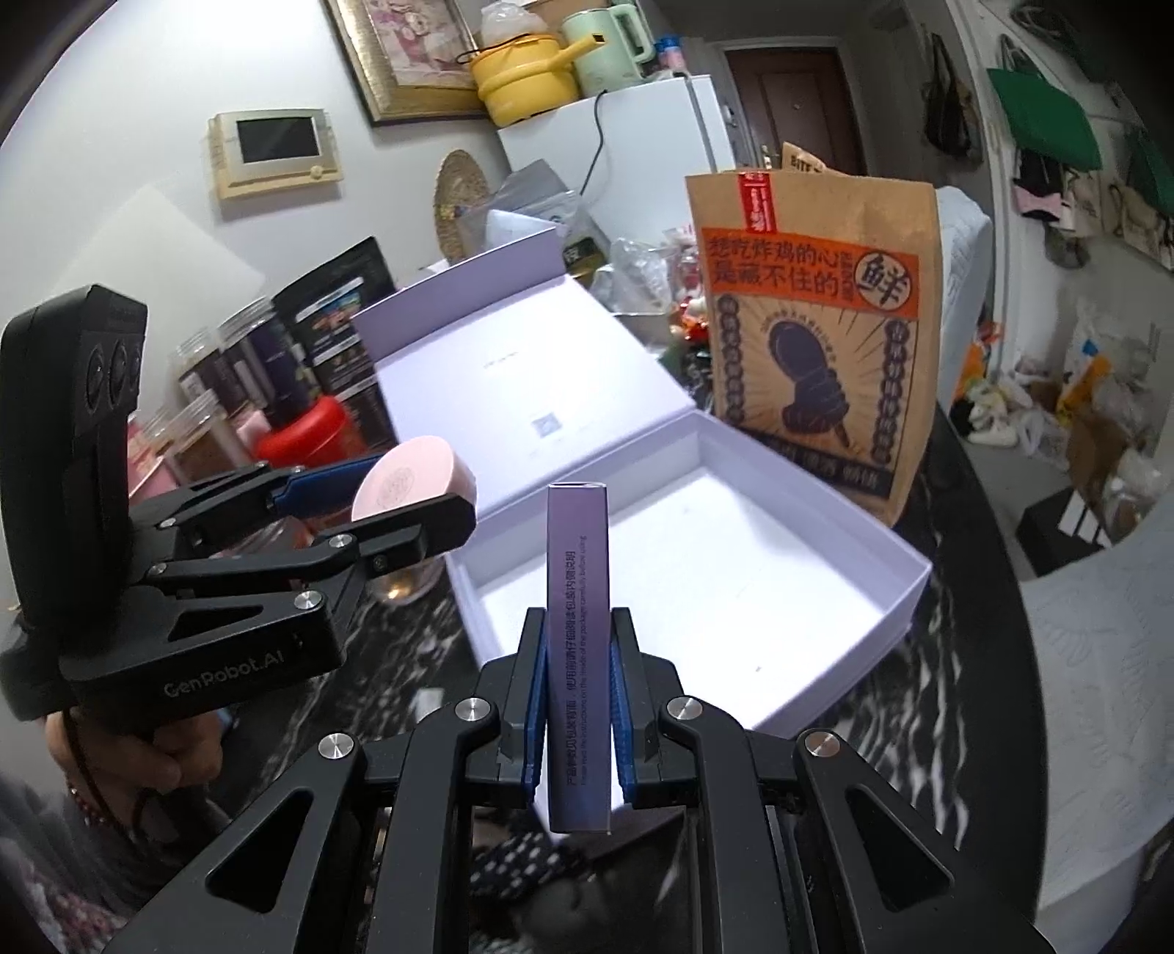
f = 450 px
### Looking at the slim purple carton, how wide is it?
1.4cm

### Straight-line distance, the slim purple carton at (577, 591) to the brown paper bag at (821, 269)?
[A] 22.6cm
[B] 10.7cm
A

